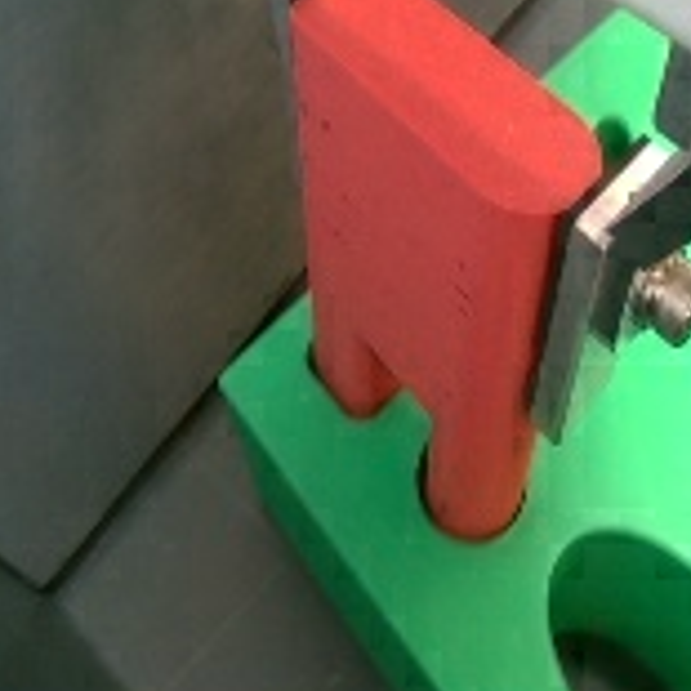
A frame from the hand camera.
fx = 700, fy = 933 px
camera-to-pixel (452, 412) distance - 0.138 m
camera range gap pixel (278, 109) over pixel (372, 492) - 0.087 m
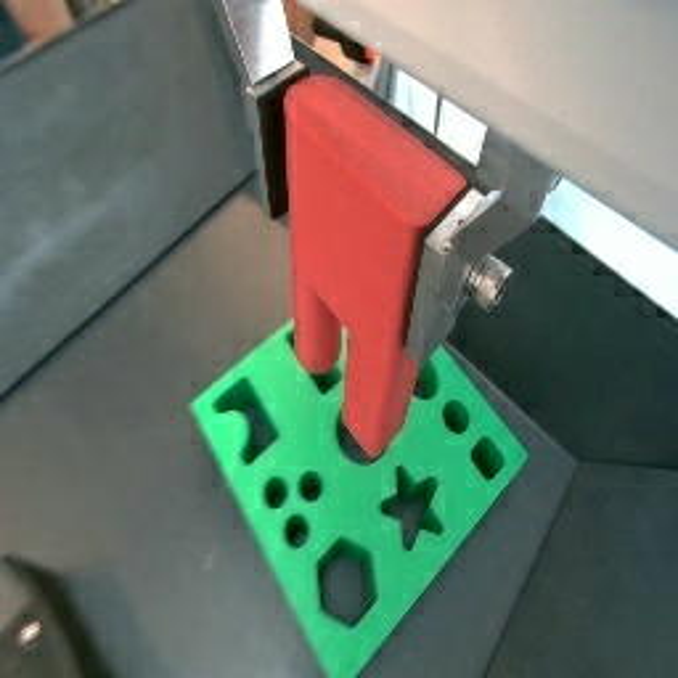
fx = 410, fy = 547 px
camera-to-pixel (165, 250) distance - 0.533 m
camera range gap pixel (345, 207) over pixel (454, 83) - 0.047 m
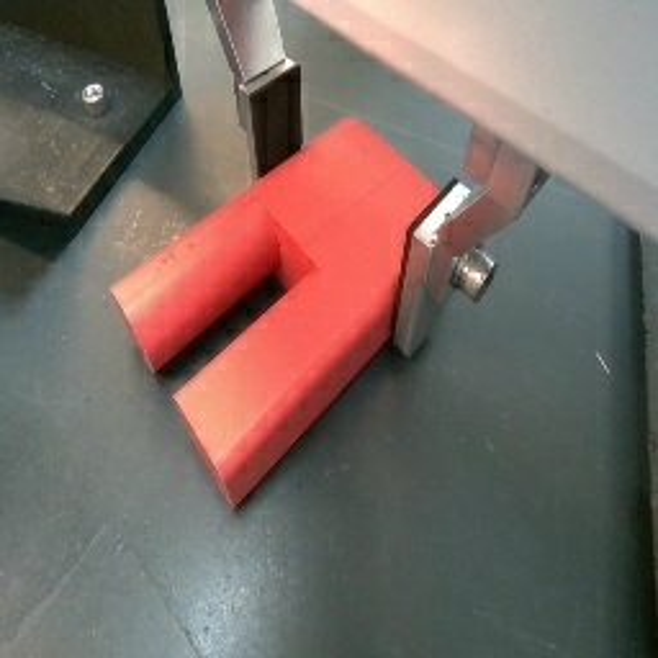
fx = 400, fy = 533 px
camera-to-pixel (188, 160) distance - 0.175 m
camera range gap pixel (595, 355) over pixel (368, 499) - 0.025 m
